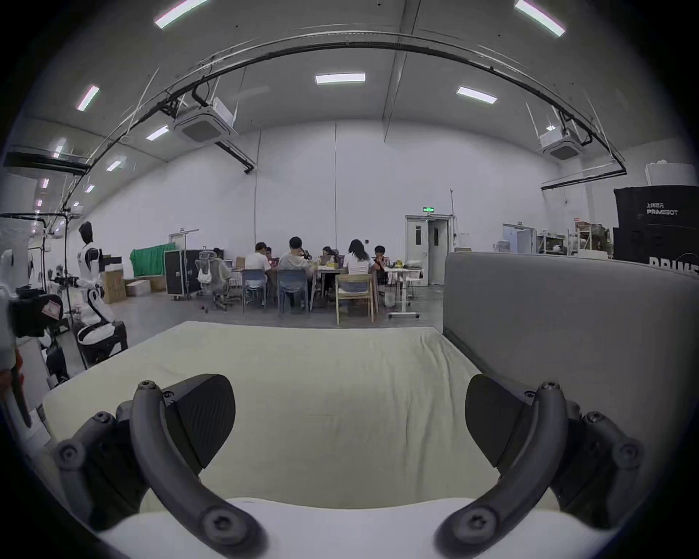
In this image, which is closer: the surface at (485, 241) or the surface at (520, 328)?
The surface at (520, 328)
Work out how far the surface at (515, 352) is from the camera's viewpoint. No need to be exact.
2 feet
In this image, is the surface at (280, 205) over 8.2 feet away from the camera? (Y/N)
Y
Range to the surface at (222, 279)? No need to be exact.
11 feet
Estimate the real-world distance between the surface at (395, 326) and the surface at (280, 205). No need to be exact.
16 feet
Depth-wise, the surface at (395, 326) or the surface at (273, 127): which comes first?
The surface at (395, 326)
